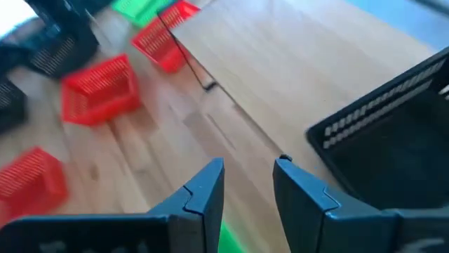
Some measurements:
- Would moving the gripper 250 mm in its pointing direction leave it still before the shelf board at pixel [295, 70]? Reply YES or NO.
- NO
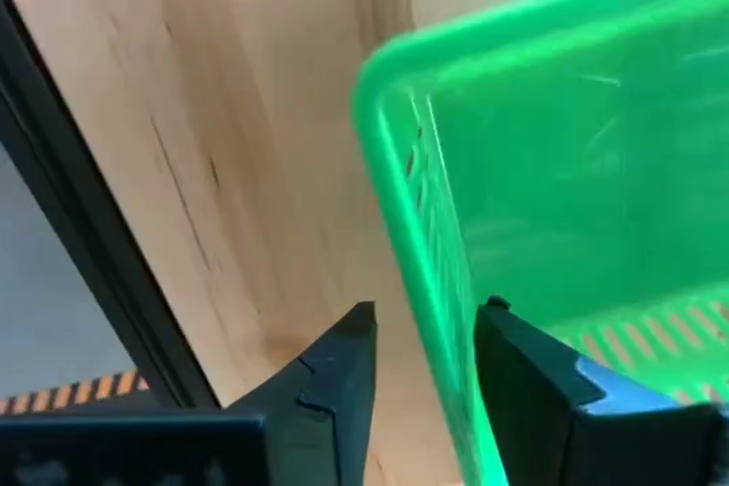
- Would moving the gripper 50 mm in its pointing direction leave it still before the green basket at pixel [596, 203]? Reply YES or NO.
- NO
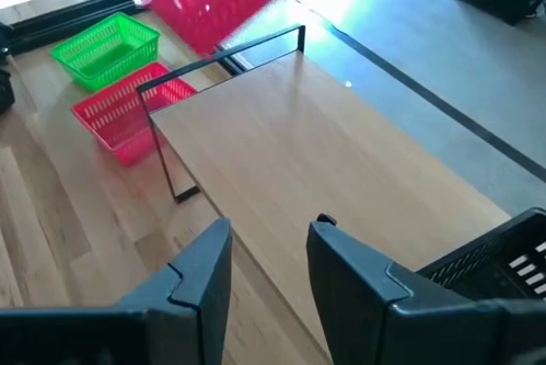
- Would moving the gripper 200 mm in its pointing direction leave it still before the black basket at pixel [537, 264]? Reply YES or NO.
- NO
